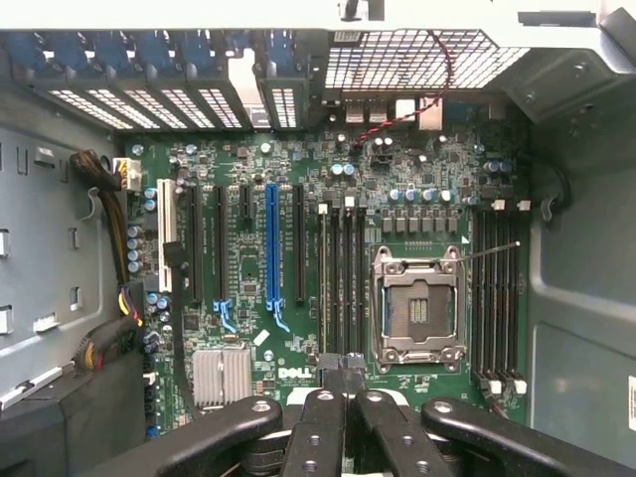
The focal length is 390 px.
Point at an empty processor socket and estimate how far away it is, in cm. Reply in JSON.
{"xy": [417, 309], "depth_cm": 31.5}
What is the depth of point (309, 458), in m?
0.076
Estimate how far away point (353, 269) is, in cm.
31.3
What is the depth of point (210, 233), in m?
0.310
